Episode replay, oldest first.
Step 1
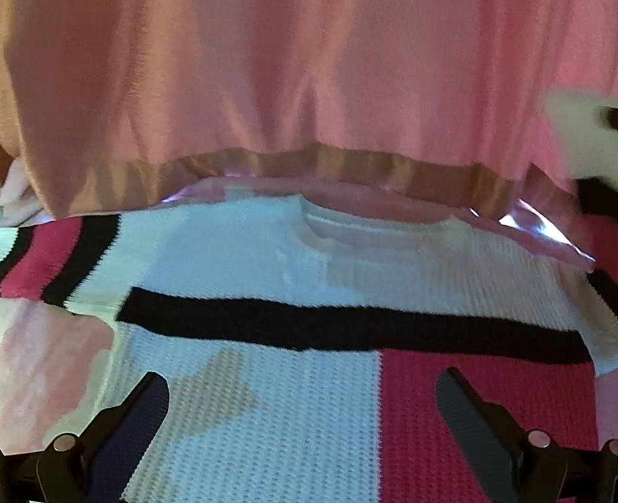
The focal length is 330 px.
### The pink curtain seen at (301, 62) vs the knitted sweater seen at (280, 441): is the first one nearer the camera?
No

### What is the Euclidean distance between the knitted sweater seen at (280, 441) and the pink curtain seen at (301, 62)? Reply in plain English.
The actual distance between the knitted sweater seen at (280, 441) and the pink curtain seen at (301, 62) is close to 36.2 cm.

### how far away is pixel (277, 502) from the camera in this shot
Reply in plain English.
From where the picture was taken, pixel (277, 502) is about 16.3 cm away.

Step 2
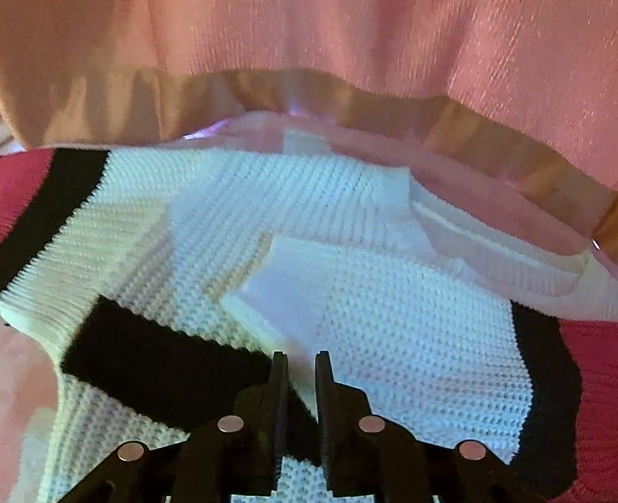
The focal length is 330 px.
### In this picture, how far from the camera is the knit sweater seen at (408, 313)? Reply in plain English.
The camera's distance to the knit sweater seen at (408, 313) comes out to 16.5 cm.

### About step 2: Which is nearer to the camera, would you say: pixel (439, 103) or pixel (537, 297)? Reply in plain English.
Comparing pixel (439, 103) with pixel (537, 297), the nearer to the camera is pixel (537, 297).

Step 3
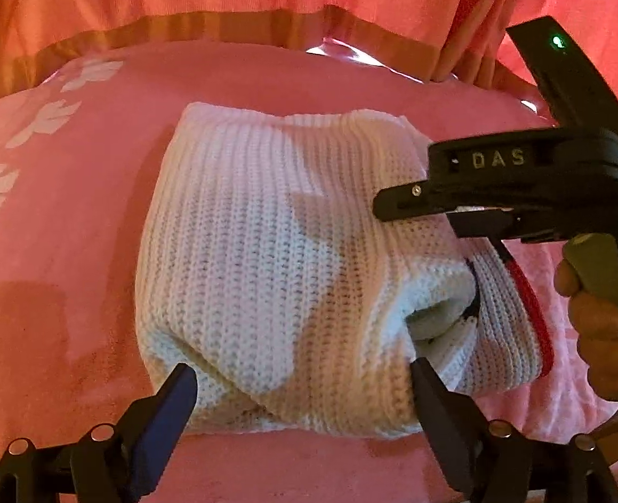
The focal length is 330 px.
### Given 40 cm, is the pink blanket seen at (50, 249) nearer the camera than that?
Yes

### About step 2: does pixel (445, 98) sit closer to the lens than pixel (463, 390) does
No

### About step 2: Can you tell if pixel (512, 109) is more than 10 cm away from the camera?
Yes

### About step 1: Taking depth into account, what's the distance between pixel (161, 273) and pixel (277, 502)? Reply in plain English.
The distance from pixel (161, 273) to pixel (277, 502) is 24.2 cm.

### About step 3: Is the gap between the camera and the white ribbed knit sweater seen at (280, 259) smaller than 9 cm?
No

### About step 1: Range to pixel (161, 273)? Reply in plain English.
Pixel (161, 273) appears at a camera distance of 31.2 cm.

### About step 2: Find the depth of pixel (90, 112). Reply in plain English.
The camera's distance to pixel (90, 112) comes out to 23.0 cm.

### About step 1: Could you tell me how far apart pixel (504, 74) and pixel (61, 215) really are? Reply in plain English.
The distance separating pixel (504, 74) and pixel (61, 215) is roughly 61.5 cm.

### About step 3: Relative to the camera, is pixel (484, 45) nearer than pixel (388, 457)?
No

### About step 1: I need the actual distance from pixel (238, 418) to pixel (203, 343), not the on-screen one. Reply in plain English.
Pixel (238, 418) and pixel (203, 343) sit about 7.4 cm from each other.

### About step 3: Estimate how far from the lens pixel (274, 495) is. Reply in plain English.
Pixel (274, 495) sits 14.8 cm from the camera.

